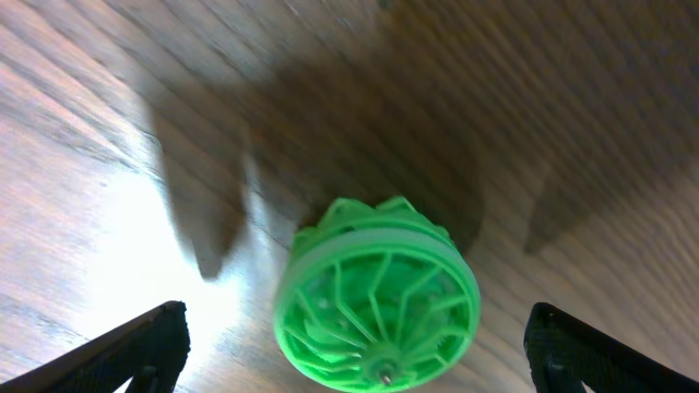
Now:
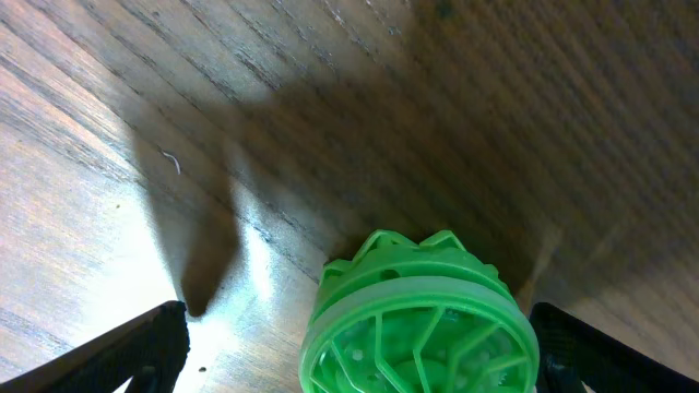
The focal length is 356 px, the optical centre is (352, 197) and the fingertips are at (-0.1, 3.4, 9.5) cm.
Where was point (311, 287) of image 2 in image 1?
[284, 255]
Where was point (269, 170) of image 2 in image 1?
[244, 147]
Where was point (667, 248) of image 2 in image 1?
[592, 207]
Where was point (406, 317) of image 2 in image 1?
[363, 266]
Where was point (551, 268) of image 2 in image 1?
[494, 228]
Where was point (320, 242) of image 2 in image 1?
[289, 212]
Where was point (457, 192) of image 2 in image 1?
[406, 162]
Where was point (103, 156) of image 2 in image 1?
[88, 138]
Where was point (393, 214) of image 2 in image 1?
[352, 184]
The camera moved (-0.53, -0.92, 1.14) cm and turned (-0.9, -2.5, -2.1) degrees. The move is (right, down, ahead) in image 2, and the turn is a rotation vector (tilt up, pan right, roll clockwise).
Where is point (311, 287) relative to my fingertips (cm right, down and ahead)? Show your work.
Match in image 1: (284, 255)
Lens distortion: small
Corrected for the turn = (284, 255) rotated by (0.9, 2.5, 2.1) degrees = (298, 247)
Disparity in y = 247 − 287 = -40 px
Pixels from centre = 247 − 197 = 50 px
Depth = (focal length × move down − pixels from centre × move ahead) / disparity = (356 × (-0.92) − 50 × 1.14) / (-40) = (-327.52 − 57) / (-40) = -384.52 / (-40) = 9.6 cm
Right of the camera = (x − centre x) × depth / focal length = (311 − 352) × 9.6 / 356 = -1.1 cm
Down from the camera = (y − centre y) × depth / focal length = (287 − 197) × 9.6 / 356 = 2.4 cm
Offset = (right, down, depth) − fingertips = (-1.1, 2.4, 9.6) − (-0.1, 3.4, 9.5) = (-1.0, -1.0, 0.1) cm
If I closed now, would that point be between the fingertips? yes
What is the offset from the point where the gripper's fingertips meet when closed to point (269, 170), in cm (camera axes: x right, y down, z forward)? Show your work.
Match in image 1: (244, 147)
Lens distortion: small
Corrected for the turn = (244, 147) rotated by (0.9, 2.5, 2.1) degrees = (262, 138)
Disparity in y = 138 − 170 = -32 px
Pixels from centre = 138 − 197 = -59 px
Depth = (focal length × move down − pixels from centre × move ahead) / disparity = (356 × (-0.92) − (-59) × 1.14) / (-32) = (-327.52 − (-67.26)) / (-32) = -260.26 / (-32) = 8.1 cm
Right of the camera = (x − centre x) × depth / focal length = (269 − 352) × 8.1 / 356 = -1.9 cm
Down from the camera = (y − centre y) × depth / focal length = (170 − 197) × 8.1 / 356 = -0.6 cm
Offset = (right, down, depth) − fingertips = (-1.9, -0.6, 8.1) − (-0.1, 3.4, 9.5) = (-1.8, -4.0, -1.4) cm
If I closed now, would that point be between the fingertips? no
